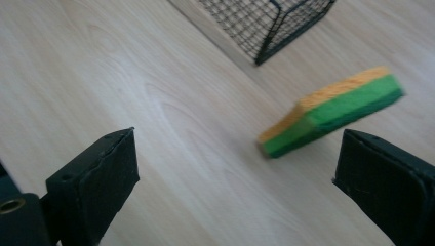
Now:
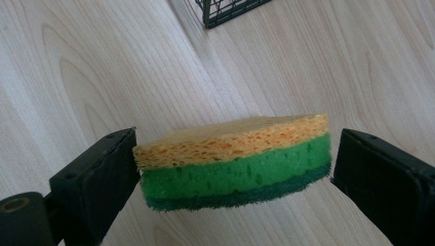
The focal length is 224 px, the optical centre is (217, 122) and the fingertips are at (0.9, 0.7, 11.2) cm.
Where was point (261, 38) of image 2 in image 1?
[293, 66]
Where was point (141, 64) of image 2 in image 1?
[220, 96]
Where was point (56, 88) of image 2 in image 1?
[164, 125]
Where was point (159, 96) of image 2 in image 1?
[240, 115]
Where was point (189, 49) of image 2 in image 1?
[249, 81]
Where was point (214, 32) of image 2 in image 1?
[262, 67]
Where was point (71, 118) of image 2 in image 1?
[179, 144]
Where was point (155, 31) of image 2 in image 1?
[223, 73]
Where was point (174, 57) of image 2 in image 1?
[242, 88]
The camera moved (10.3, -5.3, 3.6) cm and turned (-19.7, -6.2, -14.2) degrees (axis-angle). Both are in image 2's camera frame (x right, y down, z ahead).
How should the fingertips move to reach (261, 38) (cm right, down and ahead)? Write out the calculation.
In image 1: (293, 66)
Lens distortion: small
Corrected for the turn = (293, 66) rotated by (19.7, 6.2, 14.2) degrees = (360, -2)
Shift in x = 360 - 261 = 99 px
Pixels from centre = 360 - 217 = 143 px
Depth = (focal length · move right - pixels from centre · move ahead) / shift = (224 · 10.3 - 143 · 3.6) / 99 = (2307.2 - 514.8) / 99 = 1792.4 / 99 = 18.1 cm
Right of the camera = (x - centre x) · depth / focal length = (261 - 217) · 18.1 / 224 = 3.6 cm
Down from the camera = (y - centre y) · depth / focal length = (38 - 122) · 18.1 / 224 = -6.8 cm
From the fingertips = (right, down, depth) - fingertips = (3.6, -6.8, 18.1) - (0.9, 0.7, 11.2) = (2.7, -7.5, 6.9) cm
Between the fingers? no
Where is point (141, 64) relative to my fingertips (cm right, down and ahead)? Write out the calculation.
In image 1: (220, 96)
Lens distortion: small
Corrected for the turn = (220, 96) rotated by (19.7, 6.2, 14.2) degrees = (263, 16)
Shift in x = 263 - 141 = 122 px
Pixels from centre = 263 - 217 = 46 px
Depth = (focal length · move right - pixels from centre · move ahead) / shift = (224 · 10.3 - 46 · 3.6) / 122 = (2307.2 - 165.6) / 122 = 2141.6 / 122 = 17.6 cm
Right of the camera = (x - centre x) · depth / focal length = (141 - 217) · 17.6 / 224 = -6.0 cm
Down from the camera = (y - centre y) · depth / focal length = (64 - 122) · 17.6 / 224 = -4.6 cm
From the fingertips = (right, down, depth) - fingertips = (-6.0, -4.6, 17.6) - (0.9, 0.7, 11.2) = (-6.9, -5.3, 6.4) cm
Between the fingers? no
